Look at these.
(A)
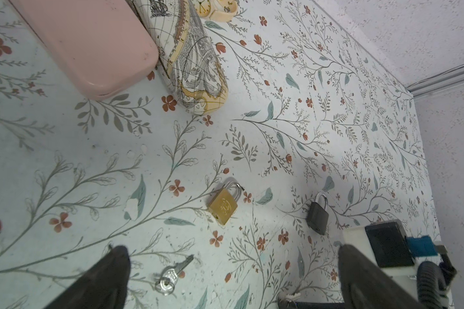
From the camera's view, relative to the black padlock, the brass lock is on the left.
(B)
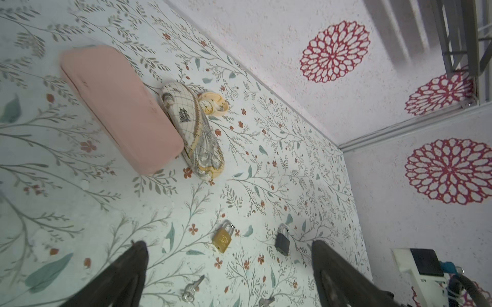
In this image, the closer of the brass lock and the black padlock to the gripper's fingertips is the brass lock.
